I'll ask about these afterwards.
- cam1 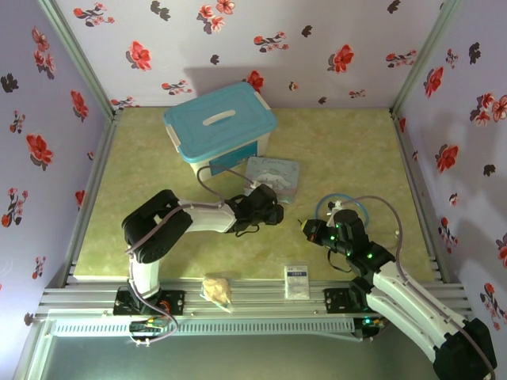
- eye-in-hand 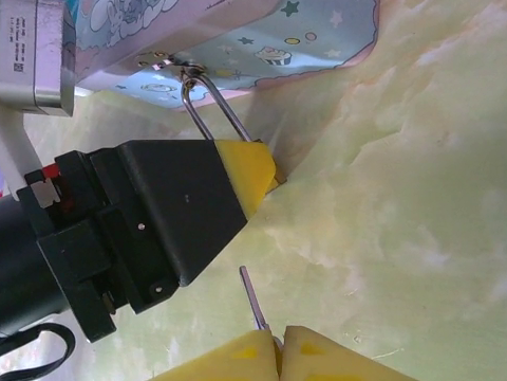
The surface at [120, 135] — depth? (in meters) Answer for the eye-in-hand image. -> ~0.369 m
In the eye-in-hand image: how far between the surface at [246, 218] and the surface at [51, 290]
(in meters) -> ~0.081 m
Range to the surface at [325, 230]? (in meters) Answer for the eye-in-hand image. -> ~0.188 m
